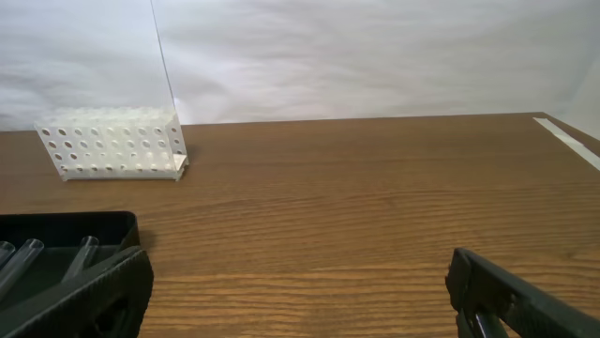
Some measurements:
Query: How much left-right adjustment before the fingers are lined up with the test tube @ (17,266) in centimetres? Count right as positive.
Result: -28.9
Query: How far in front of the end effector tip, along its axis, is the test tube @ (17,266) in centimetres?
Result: 11.4
